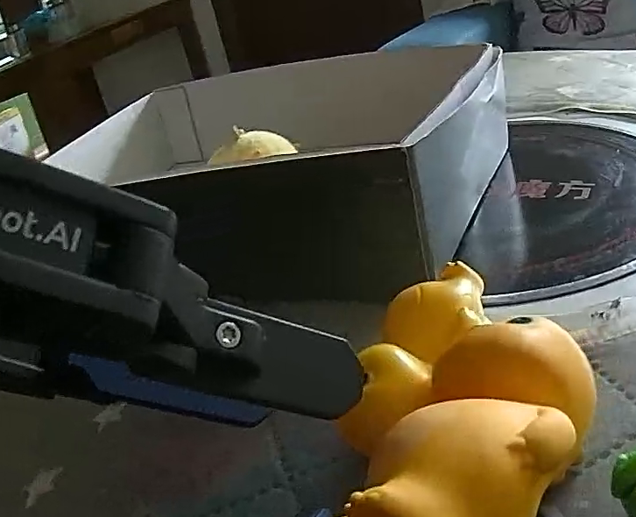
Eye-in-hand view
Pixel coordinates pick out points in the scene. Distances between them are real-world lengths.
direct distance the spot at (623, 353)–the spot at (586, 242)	9.2 centimeters
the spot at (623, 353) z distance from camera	21.1 centimeters
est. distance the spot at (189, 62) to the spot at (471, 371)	265.8 centimeters
